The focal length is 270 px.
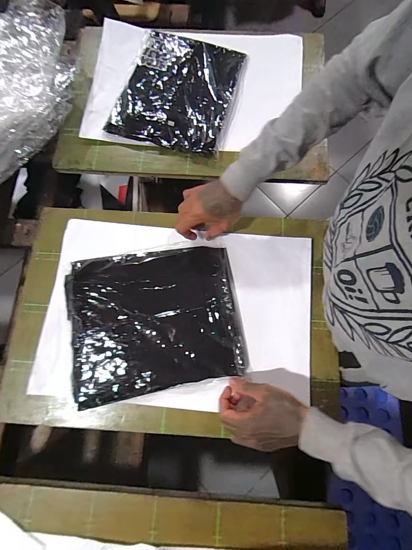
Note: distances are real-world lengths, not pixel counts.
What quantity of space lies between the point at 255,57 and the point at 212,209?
45.6 cm

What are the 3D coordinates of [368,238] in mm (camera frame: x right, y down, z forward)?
(189, -44, 305)

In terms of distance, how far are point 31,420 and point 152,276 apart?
0.32m

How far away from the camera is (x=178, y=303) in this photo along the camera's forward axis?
0.51 m

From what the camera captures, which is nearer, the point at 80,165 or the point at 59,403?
the point at 59,403

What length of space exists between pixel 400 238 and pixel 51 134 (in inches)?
25.24

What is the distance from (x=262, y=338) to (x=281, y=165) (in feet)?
1.00

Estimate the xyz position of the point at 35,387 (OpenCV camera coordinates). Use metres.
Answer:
(-0.289, 0.187, 0.506)

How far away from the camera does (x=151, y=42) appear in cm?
60.5

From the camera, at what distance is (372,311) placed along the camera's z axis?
0.32 metres

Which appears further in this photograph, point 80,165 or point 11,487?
point 80,165

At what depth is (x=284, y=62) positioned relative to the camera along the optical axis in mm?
607

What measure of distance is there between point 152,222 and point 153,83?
320 mm

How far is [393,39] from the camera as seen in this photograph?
0.26 meters

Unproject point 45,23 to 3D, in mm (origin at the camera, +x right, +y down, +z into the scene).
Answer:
(-335, -529, 549)

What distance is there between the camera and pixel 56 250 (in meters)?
0.56

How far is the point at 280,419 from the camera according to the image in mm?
404

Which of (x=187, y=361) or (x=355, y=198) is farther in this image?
(x=187, y=361)

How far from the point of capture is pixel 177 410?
50.2 centimetres

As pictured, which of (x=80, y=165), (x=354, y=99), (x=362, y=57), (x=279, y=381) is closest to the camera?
(x=362, y=57)

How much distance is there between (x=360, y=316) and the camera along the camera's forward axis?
34.3 cm

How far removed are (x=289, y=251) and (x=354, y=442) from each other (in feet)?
1.00

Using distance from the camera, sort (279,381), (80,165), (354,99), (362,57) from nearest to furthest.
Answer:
(362,57), (354,99), (279,381), (80,165)
